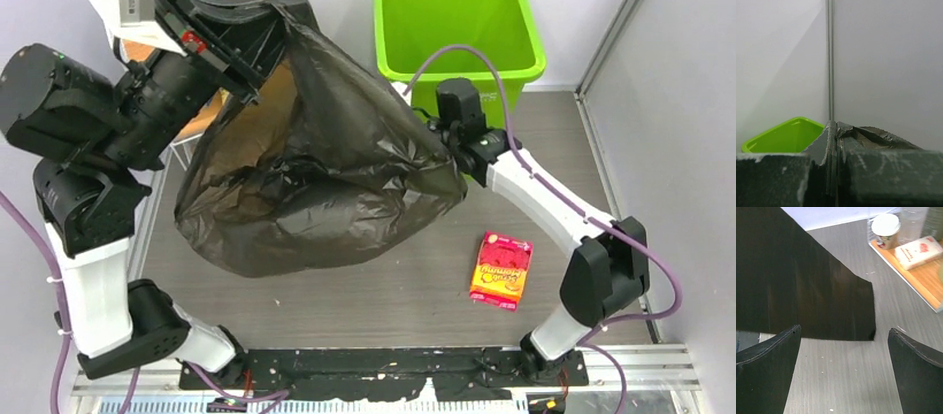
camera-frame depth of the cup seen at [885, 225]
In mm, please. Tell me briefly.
453 millimetres, roughly.
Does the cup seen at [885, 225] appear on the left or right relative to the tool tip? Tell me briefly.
Going by the photo, right.
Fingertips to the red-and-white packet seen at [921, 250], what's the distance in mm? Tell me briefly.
approx 408 millimetres
